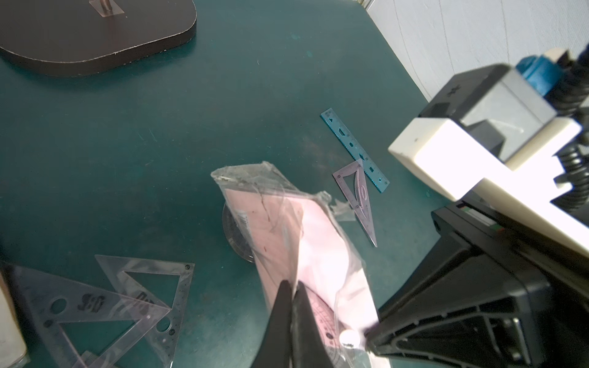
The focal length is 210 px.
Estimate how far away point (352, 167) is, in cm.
32.6
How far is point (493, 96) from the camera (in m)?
0.075
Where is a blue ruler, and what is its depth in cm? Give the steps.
Location: (330, 118)
Edges: (325, 111), (385, 188)
Apparent span = √((385 - 325)² + (188 - 111)²) = 98 px
Actual span ≈ 15.8 cm
Depth = focal length · actual span / apparent span = 210 · 15.8 / 98 = 33.9 cm
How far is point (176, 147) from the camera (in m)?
0.233
